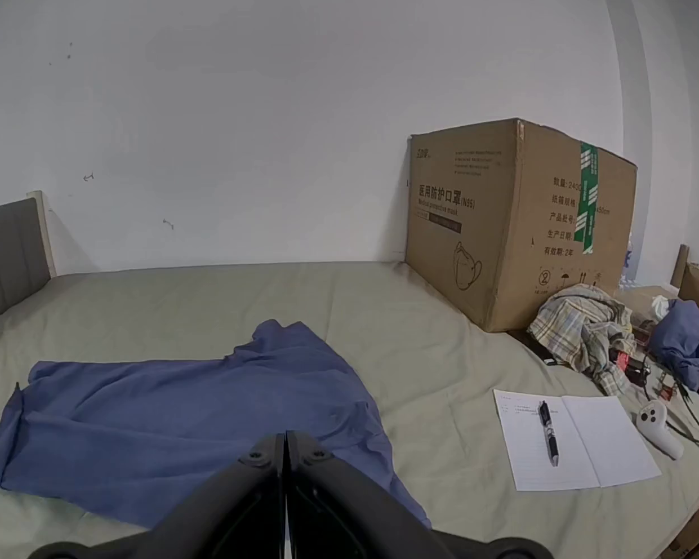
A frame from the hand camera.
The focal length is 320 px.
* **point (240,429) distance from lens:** 39.2 centimetres.
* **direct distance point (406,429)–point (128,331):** 62.8 centimetres.
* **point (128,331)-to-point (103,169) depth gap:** 31.5 centimetres.
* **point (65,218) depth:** 93.3 centimetres.
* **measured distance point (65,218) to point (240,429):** 122.8 centimetres.
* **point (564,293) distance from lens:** 69.4 centimetres.
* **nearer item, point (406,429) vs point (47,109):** Point (406,429).
